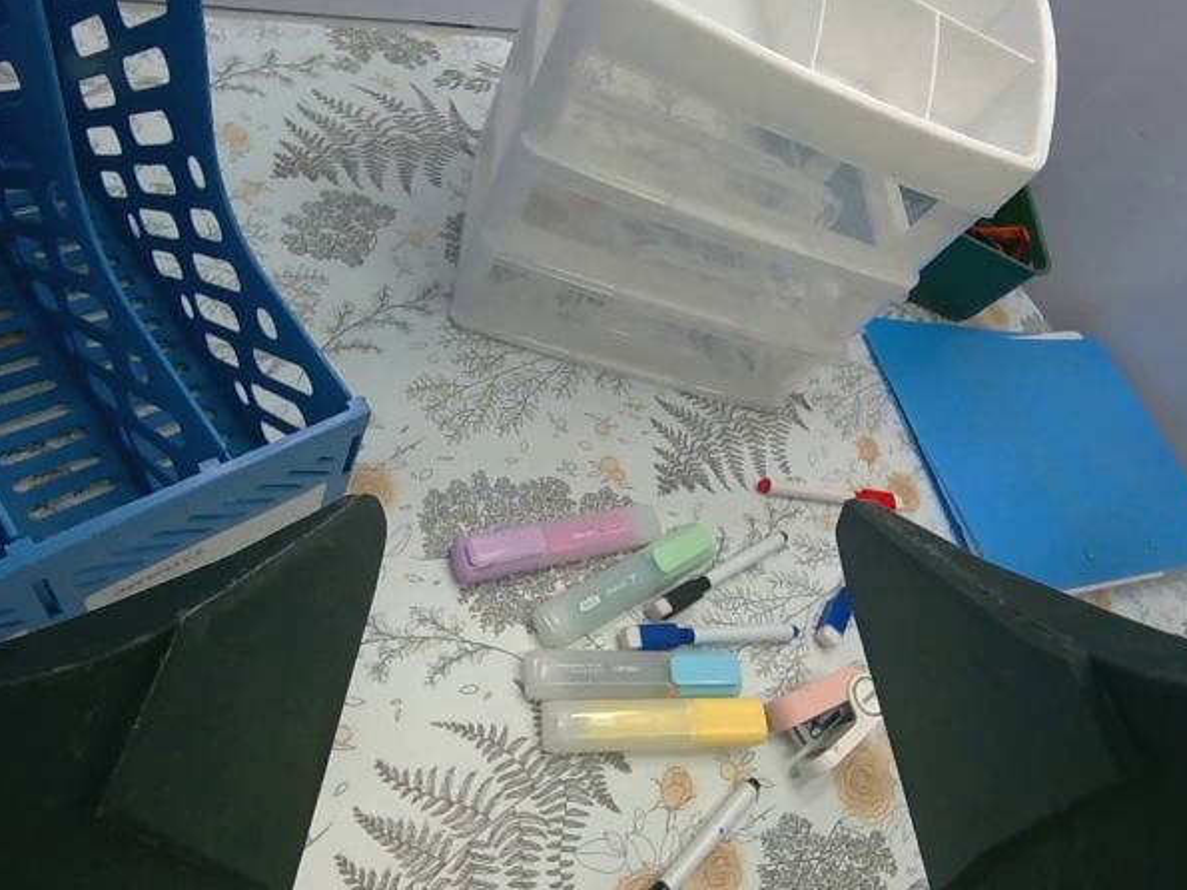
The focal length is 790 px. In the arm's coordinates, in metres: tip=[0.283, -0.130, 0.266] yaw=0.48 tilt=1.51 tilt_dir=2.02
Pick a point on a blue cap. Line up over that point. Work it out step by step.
Blue cap: pixel (707, 673)
Going straight down, the gripper lands at: (374, 766)
Error right in the picture ≈ 0.155 m
Error up in the picture ≈ 0.056 m
Picture right, in the arm's axes = (cos(yaw), sin(yaw)) = (cos(0.48), sin(0.48)) = (0.887, 0.462)
Picture up, in the arm's axes = (-sin(yaw), cos(yaw)) = (-0.462, 0.887)
Move = error right * picture right + error up * picture up = 0.155 * (0.887, 0.462) + 0.056 * (-0.462, 0.887) = (0.112, 0.121) m
New position = tip + move = (0.283, -0.130) + (0.112, 0.121) = (0.395, -0.009) m
Distance to move = sqrt(0.112^2 + 0.121^2) = 0.165 m
Already lined up (within 0.02 m)? 0.165 >= 0.02, so no
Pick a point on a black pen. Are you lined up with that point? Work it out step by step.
Black pen: pixel (703, 841)
Going straight down, the gripper lands at: (374, 766)
Error right in the picture ≈ 0.156 m
Error up in the picture ≈ -0.020 m
Picture right, in the arm's axes = (cos(yaw), sin(yaw)) = (cos(0.48), sin(0.48)) = (0.887, 0.462)
Picture up, in the arm's axes = (-sin(yaw), cos(yaw)) = (-0.462, 0.887)
Move = error right * picture right + error up * picture up = 0.156 * (0.887, 0.462) + (-0.020) * (-0.462, 0.887) = (0.148, 0.054) m
New position = tip + move = (0.283, -0.130) + (0.148, 0.054) = (0.431, -0.076) m
Distance to move = sqrt(0.148^2 + 0.054^2) = 0.158 m
Lined up (within 0.02 m)? 0.158 >= 0.02, so no
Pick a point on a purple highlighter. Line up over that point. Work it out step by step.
Purple highlighter: pixel (555, 541)
Going straight down, the gripper lands at: (374, 766)
Error right in the picture ≈ 0.070 m
Error up in the picture ≈ 0.112 m
Picture right, in the arm's axes = (cos(yaw), sin(yaw)) = (cos(0.48), sin(0.48)) = (0.887, 0.462)
Picture up, in the arm's axes = (-sin(yaw), cos(yaw)) = (-0.462, 0.887)
Move = error right * picture right + error up * picture up = 0.070 * (0.887, 0.462) + 0.112 * (-0.462, 0.887) = (0.010, 0.132) m
New position = tip + move = (0.283, -0.130) + (0.010, 0.132) = (0.293, 0.002) m
Distance to move = sqrt(0.010^2 + 0.132^2) = 0.132 m
Already lined up (within 0.02 m)? 0.132 >= 0.02, so no
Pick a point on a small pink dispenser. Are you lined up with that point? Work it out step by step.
Small pink dispenser: pixel (822, 707)
Going straight down, the gripper lands at: (374, 766)
Error right in the picture ≈ 0.221 m
Error up in the picture ≈ 0.044 m
Picture right, in the arm's axes = (cos(yaw), sin(yaw)) = (cos(0.48), sin(0.48)) = (0.887, 0.462)
Picture up, in the arm's axes = (-sin(yaw), cos(yaw)) = (-0.462, 0.887)
Move = error right * picture right + error up * picture up = 0.221 * (0.887, 0.462) + 0.044 * (-0.462, 0.887) = (0.176, 0.141) m
New position = tip + move = (0.283, -0.130) + (0.176, 0.141) = (0.459, 0.011) m
Distance to move = sqrt(0.176^2 + 0.141^2) = 0.226 m
Lined up (within 0.02 m)? 0.226 >= 0.02, so no
